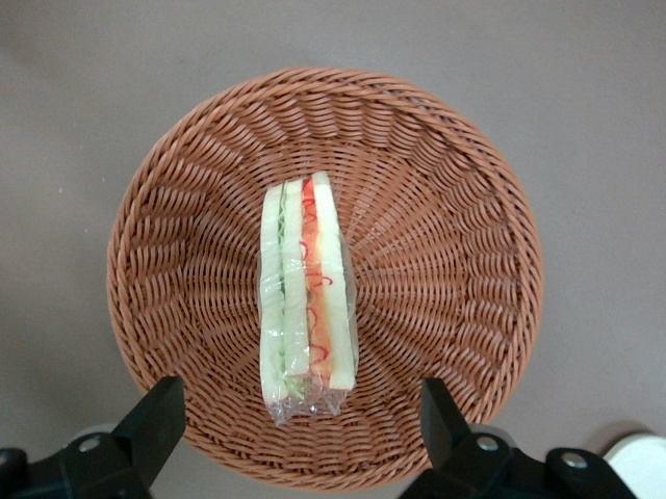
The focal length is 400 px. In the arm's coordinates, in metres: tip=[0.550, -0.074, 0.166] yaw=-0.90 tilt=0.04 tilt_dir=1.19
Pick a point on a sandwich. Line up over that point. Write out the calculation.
Sandwich: at (307, 301)
Spot straight below the gripper: (313, 346)
Error right in the image ≈ -0.004 m
Error up in the image ≈ 0.020 m
Image right, in the arm's axes = (cos(yaw), sin(yaw)) = (cos(-0.90), sin(-0.90)) = (0.622, -0.783)
Image up, in the arm's axes = (-sin(yaw), cos(yaw)) = (0.783, 0.622)
Move = error right × image right + error up × image up = -0.004 × (0.622, -0.783) + 0.020 × (0.783, 0.622) = (0.013, 0.016) m
Target = tip + move = (0.550, -0.074) + (0.013, 0.016) = (0.563, -0.058) m
Distance to move = √(0.013² + 0.016²) = 0.021 m
Already lined up (within 0.02 m)? 0.021 ≥ 0.02, so no
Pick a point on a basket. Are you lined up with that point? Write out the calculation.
Basket: at (187, 250)
Spot straight below the gripper: (313, 346)
Error right in the image ≈ -0.104 m
Error up in the image ≈ 0.038 m
Image right, in the arm's axes = (cos(yaw), sin(yaw)) = (cos(-0.90), sin(-0.90)) = (0.622, -0.783)
Image up, in the arm's axes = (-sin(yaw), cos(yaw)) = (0.783, 0.622)
Move = error right × image right + error up × image up = -0.104 × (0.622, -0.783) + 0.038 × (0.783, 0.622) = (-0.035, 0.105) m
Target = tip + move = (0.550, -0.074) + (-0.035, 0.105) = (0.515, 0.031) m
Distance to move = √((-0.035)² + 0.105²) = 0.111 m
Lined up (within 0.02 m)? 0.111 ≥ 0.02, so no
